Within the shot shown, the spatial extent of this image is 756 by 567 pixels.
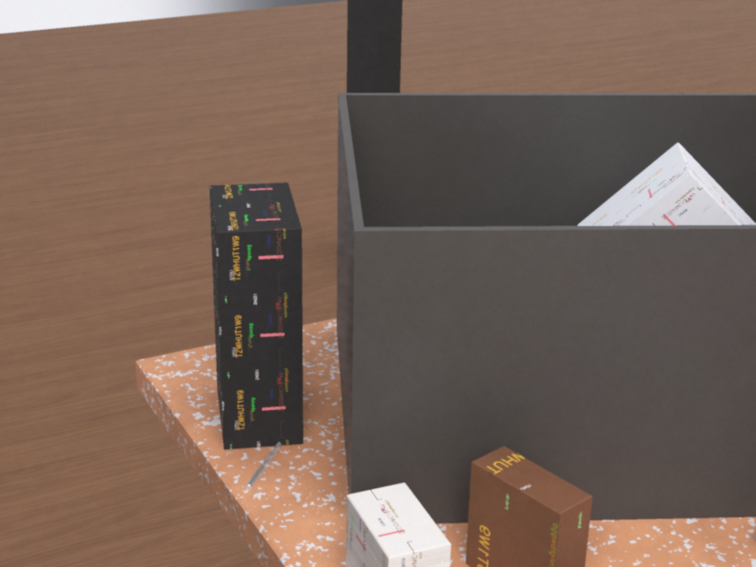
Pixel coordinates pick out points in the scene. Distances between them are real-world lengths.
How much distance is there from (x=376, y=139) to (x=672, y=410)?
1.178 ft

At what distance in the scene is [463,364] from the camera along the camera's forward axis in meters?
0.839

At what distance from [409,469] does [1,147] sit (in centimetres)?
319.4

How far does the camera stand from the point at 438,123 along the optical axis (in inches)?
42.37

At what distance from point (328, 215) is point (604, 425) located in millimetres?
2526

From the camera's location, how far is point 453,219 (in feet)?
3.653

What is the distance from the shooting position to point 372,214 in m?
1.107

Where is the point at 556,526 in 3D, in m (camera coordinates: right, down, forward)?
(0.107, 0.146, 0.771)

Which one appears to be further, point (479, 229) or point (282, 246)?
point (282, 246)

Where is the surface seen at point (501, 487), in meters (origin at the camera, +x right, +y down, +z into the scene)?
(0.077, 0.127, 0.800)

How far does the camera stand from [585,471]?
0.880m

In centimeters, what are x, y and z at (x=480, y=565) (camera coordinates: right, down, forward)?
(6.7, 18.4, 83.7)

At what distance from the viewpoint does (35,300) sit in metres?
2.865

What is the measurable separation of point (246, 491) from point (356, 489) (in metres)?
0.093

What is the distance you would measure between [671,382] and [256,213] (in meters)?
0.315

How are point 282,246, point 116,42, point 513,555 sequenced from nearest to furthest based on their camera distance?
point 513,555
point 282,246
point 116,42

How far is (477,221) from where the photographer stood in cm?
111.6

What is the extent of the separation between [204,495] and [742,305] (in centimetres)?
149.5

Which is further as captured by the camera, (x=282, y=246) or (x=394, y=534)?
(x=282, y=246)

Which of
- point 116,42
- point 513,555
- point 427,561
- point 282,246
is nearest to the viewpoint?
point 427,561

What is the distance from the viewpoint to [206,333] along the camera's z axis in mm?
2737

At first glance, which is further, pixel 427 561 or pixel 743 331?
pixel 743 331

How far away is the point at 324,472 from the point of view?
3.105ft
